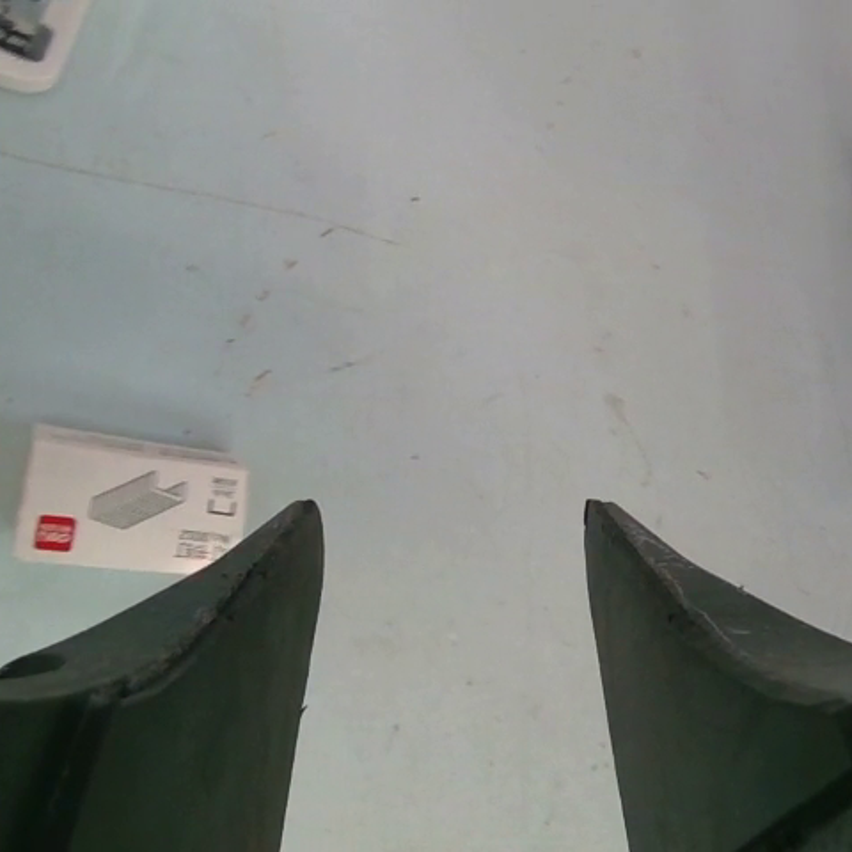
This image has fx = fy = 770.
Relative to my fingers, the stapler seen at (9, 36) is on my left.
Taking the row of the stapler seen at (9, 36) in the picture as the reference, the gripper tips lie below it.
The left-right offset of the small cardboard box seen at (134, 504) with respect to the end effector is 0.081 m left.
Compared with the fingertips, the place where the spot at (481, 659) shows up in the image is lower.
